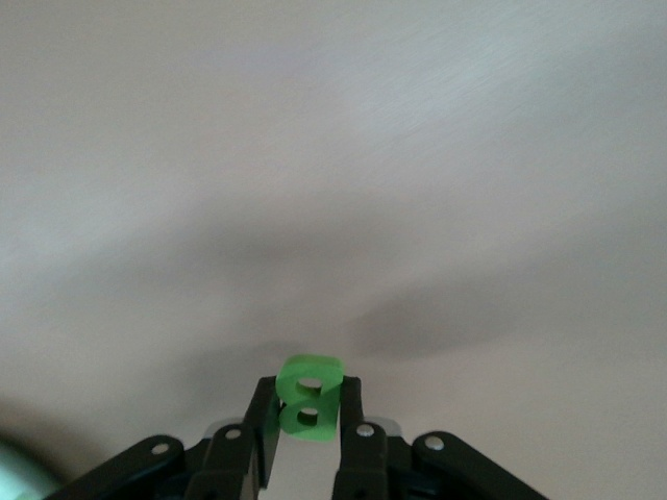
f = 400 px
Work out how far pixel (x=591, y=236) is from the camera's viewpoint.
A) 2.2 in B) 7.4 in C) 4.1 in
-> B
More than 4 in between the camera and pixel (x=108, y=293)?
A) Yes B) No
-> A
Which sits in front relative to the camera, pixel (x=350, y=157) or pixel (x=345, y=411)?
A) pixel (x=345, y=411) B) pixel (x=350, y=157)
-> A
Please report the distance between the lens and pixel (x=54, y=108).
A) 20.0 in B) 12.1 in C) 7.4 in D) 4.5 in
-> C
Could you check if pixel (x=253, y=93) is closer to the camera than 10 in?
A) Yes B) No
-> A
